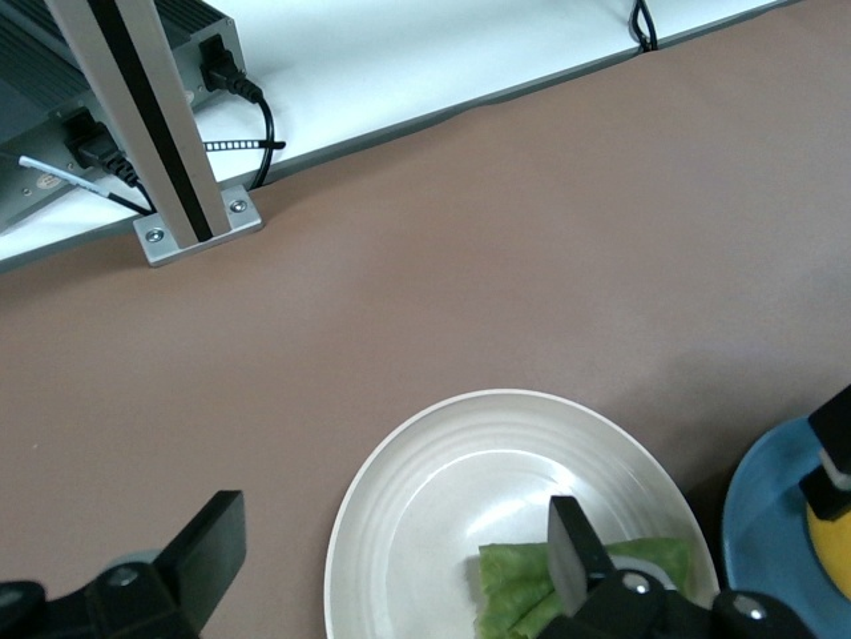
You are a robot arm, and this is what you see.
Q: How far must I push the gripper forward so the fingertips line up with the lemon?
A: approximately 0.110 meters
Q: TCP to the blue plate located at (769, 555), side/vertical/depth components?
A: 0.203 meters right, 0.080 meters down, 0.120 meters forward
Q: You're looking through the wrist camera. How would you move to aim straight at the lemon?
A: 0.230 meters right, 0.063 meters down
